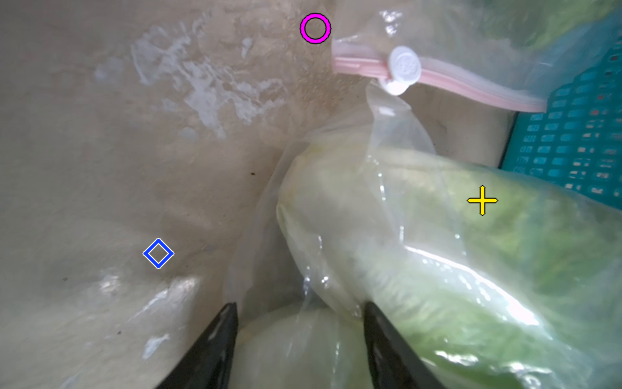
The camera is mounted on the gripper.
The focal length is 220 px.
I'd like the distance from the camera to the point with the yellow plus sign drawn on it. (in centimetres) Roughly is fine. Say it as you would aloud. Eight centimetres.
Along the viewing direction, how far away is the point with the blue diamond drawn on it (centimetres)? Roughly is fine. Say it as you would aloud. Ten centimetres.
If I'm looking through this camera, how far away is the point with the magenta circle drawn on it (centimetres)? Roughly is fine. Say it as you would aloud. Eleven centimetres.
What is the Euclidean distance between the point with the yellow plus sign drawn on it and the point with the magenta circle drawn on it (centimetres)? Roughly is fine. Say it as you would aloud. Eleven centimetres.
